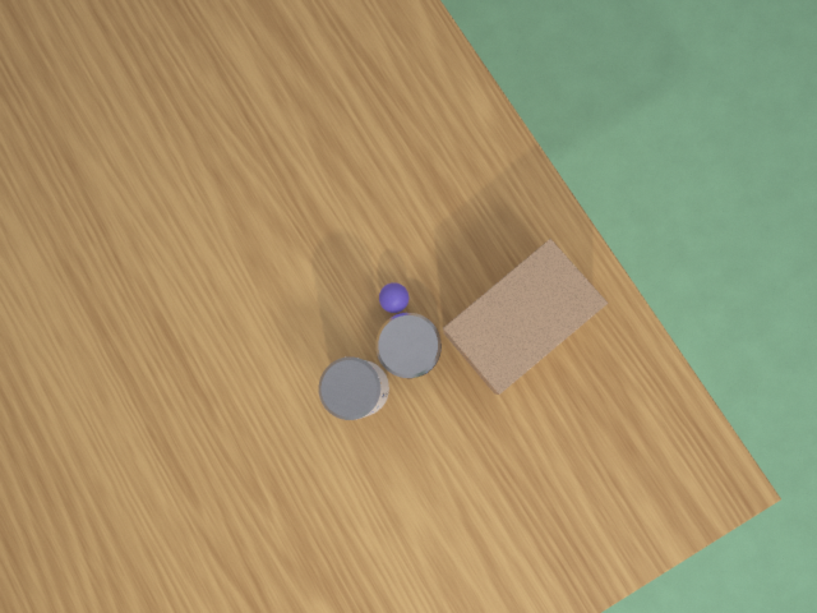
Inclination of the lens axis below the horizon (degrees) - 82 deg
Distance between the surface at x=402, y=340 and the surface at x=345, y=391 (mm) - 117 mm
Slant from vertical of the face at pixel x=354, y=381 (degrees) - 90 deg
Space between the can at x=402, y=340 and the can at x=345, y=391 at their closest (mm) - 5 mm
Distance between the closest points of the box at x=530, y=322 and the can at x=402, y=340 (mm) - 6 mm
